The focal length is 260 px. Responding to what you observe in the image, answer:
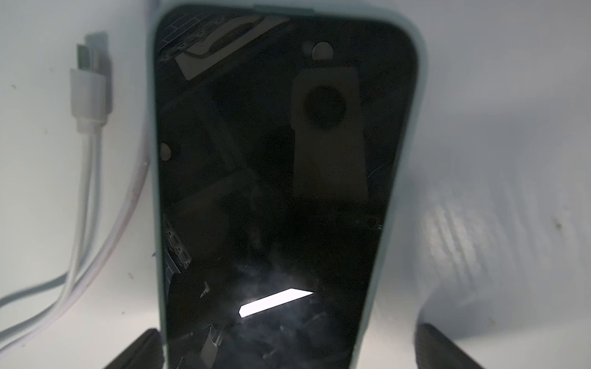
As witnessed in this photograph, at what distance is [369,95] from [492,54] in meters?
0.033

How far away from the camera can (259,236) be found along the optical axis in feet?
0.294

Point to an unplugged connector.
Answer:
(87, 85)

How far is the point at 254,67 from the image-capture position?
75 mm

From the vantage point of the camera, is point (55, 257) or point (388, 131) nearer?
point (388, 131)

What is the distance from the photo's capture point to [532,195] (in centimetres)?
8.3

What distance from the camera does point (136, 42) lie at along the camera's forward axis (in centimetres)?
7.9

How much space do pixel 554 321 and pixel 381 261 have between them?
0.063 meters

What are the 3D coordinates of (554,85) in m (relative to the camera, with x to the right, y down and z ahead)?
(0.070, -0.025, 0.075)

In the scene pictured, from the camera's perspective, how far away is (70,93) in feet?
0.279

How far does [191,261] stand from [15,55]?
8.9 cm

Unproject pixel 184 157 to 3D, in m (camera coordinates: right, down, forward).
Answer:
(-0.037, -0.008, 0.084)

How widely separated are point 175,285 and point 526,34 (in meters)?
0.131

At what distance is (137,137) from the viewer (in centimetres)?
8.8

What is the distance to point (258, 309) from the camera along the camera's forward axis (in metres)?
0.097

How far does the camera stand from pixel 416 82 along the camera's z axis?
76 mm

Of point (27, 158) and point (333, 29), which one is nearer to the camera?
point (333, 29)
